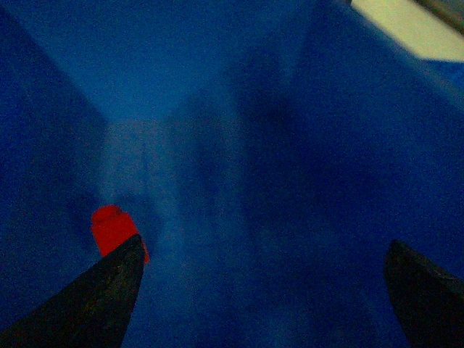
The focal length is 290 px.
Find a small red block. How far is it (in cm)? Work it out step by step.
Location: (111, 227)
Opposite edges: (94, 237), (128, 214)
Span in pixels = √((128 − 94)² + (237 − 214)²) = 41 px
Actual span ≈ 3.1 cm
Distance = focal length × actual span ÷ span in pixels = 290 × 3.1 ÷ 41 = 21.9 cm
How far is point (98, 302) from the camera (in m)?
0.072
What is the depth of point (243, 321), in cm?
24.3
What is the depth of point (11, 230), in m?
0.281
